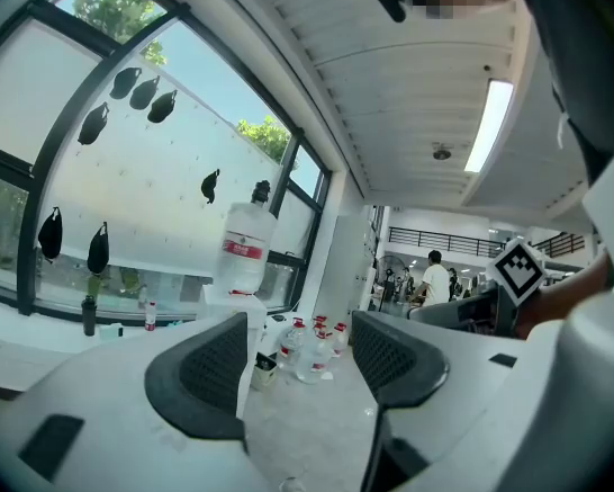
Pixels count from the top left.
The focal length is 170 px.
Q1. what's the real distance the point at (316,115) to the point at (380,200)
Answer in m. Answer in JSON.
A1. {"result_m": 2.31}

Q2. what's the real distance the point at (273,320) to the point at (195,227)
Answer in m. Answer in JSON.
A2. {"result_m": 1.29}

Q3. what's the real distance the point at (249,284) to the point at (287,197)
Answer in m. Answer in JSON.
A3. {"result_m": 1.30}

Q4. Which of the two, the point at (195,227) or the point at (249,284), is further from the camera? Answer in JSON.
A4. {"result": "point at (195,227)"}

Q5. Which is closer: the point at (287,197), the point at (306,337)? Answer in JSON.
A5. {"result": "point at (306,337)"}

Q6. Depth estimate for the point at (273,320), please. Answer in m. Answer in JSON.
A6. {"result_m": 1.83}

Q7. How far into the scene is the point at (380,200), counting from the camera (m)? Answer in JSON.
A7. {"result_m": 3.29}

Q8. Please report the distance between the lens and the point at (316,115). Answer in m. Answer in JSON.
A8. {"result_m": 1.53}

